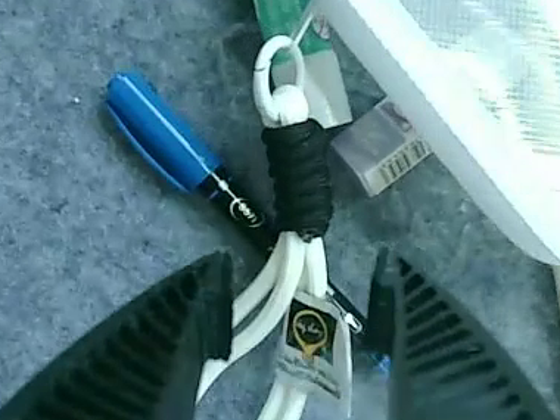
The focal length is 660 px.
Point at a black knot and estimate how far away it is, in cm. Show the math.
Location: (298, 168)
Edge pixels: (293, 125), (312, 237)
Span in pixels = √((312 − 293)² + (237 − 125)²) = 114 px
Actual span ≈ 3.1 cm
Depth = focal length × actual span ÷ span in pixels = 660 × 3.1 ÷ 114 = 17.9 cm
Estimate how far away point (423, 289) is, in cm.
11.4
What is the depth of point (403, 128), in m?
0.189
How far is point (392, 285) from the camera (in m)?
0.115
